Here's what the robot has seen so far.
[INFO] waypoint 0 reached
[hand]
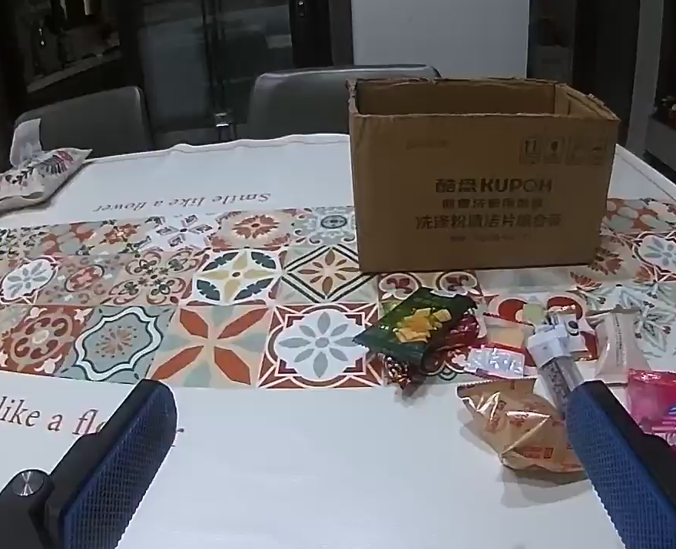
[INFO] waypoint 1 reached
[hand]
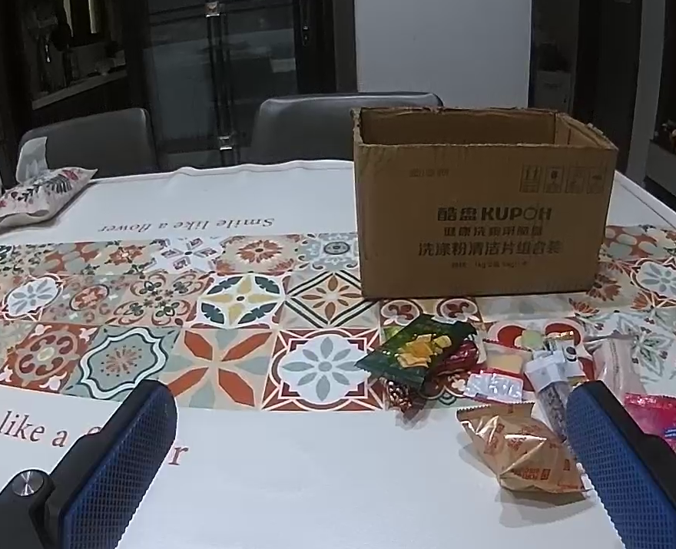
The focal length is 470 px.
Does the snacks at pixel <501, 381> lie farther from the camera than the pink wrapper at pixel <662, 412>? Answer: Yes.
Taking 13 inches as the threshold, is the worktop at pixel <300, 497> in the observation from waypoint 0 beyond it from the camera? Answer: No.
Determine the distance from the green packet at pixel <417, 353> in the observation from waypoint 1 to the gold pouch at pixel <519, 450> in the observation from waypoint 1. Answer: 4.2 inches.
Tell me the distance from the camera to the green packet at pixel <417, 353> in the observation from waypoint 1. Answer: 12.8 inches.
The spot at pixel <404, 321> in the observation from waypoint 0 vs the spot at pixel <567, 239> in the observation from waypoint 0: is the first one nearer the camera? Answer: Yes.
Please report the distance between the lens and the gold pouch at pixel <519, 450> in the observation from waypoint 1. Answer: 9.5 inches.
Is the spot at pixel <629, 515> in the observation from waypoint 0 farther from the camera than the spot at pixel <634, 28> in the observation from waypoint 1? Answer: No.
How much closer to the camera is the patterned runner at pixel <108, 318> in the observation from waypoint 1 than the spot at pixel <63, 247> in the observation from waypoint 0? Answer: 3.6 inches.
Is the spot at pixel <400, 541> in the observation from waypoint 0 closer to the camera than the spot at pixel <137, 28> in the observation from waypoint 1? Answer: Yes.
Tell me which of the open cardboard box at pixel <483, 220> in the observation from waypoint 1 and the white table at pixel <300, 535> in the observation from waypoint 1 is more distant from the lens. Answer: The open cardboard box.
